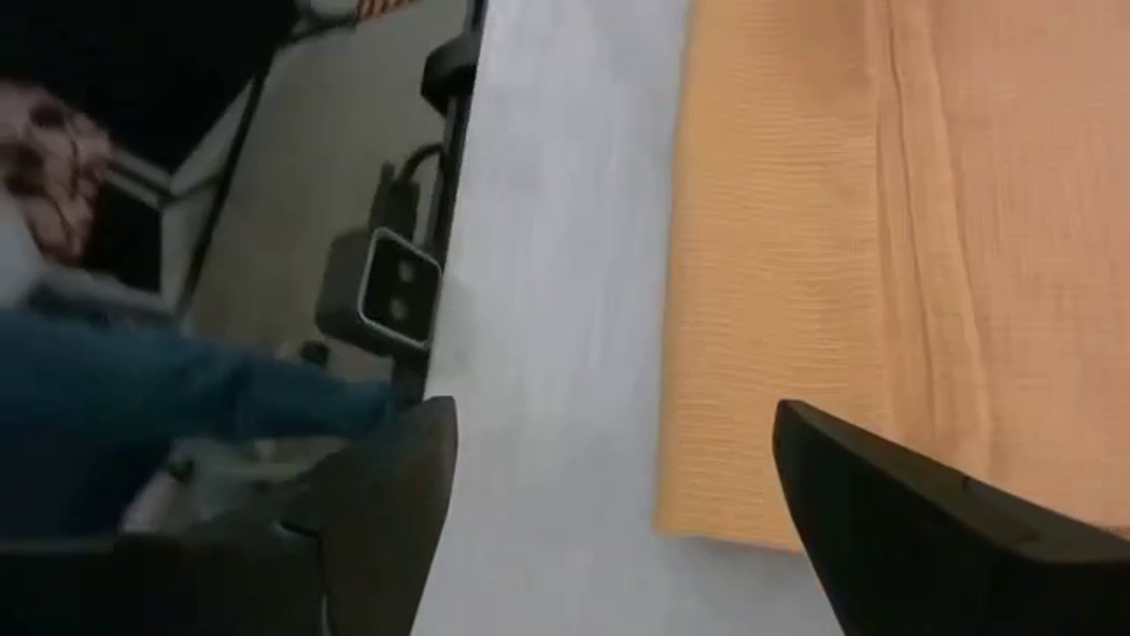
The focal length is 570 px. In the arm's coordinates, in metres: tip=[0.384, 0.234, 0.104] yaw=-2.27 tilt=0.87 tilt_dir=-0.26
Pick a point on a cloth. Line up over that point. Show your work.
Cloth: at (901, 292)
Spot straight below the gripper: (731, 480)
Error right in the picture ≈ 0.061 m
Error up in the picture ≈ 0.056 m
Picture right, in the arm's axes = (cos(yaw), sin(yaw)) = (cos(-2.27), sin(-2.27)) = (-0.644, -0.765)
Picture up, in the arm's axes = (-sin(yaw), cos(yaw)) = (0.765, -0.644)
Move = error right * picture right + error up * picture up = 0.061 * (-0.644, -0.765) + 0.056 * (0.765, -0.644) = (0.004, -0.083) m
New position = tip + move = (0.384, 0.234) + (0.004, -0.083) = (0.388, 0.151) m
Distance to move = sqrt(0.004^2 + (-0.083)^2) = 0.083 m
Lined up before the move (within 0.02 m)? 0.083 >= 0.02, so no
